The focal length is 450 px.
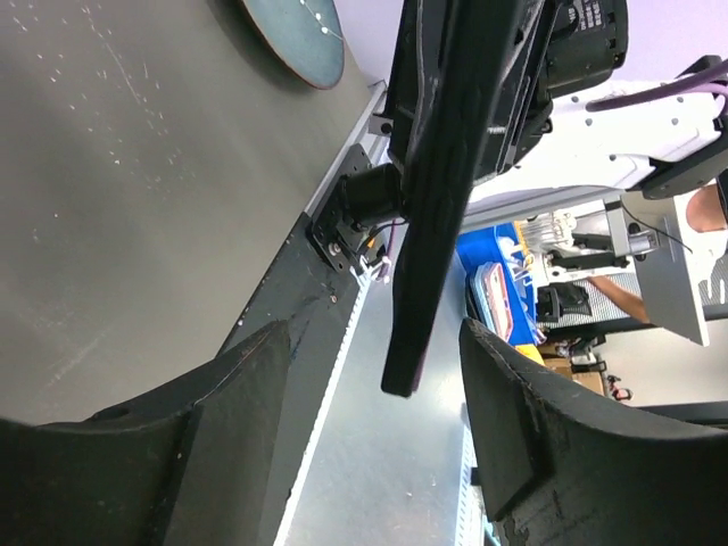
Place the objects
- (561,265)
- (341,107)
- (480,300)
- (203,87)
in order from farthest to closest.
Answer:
(561,265), (480,300), (341,107), (203,87)

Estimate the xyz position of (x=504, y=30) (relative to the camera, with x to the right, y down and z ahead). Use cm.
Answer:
(2.7, -4.8, 8.8)

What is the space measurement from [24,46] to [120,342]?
0.549 feet

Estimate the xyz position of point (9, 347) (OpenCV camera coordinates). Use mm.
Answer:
(-166, 34, 203)

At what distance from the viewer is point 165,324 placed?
27.9 cm

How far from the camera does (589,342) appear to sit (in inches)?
209.84

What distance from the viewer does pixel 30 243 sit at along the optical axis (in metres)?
0.219

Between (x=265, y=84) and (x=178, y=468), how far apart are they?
1.401 feet

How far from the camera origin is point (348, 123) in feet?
1.918

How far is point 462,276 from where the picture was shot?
889 mm

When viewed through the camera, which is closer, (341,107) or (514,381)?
(514,381)

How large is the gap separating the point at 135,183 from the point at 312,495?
0.272 m

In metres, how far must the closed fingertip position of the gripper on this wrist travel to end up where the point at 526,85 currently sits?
0.151

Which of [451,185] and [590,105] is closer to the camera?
[451,185]

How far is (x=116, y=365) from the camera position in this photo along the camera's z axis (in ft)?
0.806

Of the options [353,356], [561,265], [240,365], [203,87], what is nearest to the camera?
[240,365]

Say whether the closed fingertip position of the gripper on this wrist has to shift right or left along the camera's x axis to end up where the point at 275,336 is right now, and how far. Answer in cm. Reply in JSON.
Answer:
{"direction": "left", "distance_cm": 2.8}

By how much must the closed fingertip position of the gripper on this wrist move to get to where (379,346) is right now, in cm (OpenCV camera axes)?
(1.0, 6.6, 37.4)

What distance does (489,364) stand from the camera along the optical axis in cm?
10.9

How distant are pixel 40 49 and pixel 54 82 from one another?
1.8 cm

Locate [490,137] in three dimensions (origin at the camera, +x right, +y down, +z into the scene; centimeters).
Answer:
(5.9, -6.7, 21.7)

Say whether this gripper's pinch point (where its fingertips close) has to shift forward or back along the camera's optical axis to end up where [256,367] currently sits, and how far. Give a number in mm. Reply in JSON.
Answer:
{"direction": "back", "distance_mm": 41}

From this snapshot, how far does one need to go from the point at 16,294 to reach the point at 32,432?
0.705ft

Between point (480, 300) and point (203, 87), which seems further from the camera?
point (480, 300)

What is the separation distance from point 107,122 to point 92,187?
46 mm

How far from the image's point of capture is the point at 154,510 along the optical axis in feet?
0.212

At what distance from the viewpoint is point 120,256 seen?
0.261 meters
